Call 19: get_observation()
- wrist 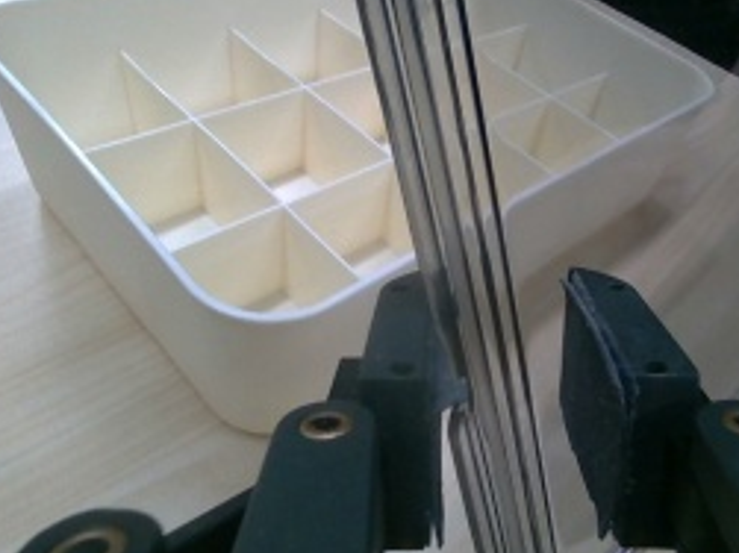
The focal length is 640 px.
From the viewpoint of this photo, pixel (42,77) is 0.291m away.
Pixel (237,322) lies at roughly 0.176m from the camera.
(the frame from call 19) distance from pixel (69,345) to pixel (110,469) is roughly 0.056m
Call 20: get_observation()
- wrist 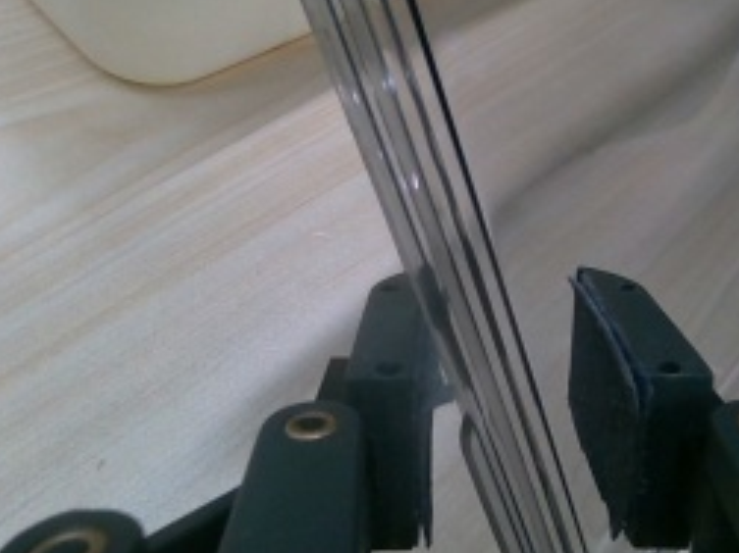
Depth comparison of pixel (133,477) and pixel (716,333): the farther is pixel (716,333).
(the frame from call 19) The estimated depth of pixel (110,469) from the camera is 0.224m.
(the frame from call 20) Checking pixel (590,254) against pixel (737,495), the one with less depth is pixel (737,495).
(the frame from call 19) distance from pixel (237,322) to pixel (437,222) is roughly 0.106m
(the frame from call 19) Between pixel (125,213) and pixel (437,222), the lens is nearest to pixel (437,222).
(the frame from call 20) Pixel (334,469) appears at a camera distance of 0.064m.
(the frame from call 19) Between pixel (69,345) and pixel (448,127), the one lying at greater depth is pixel (69,345).
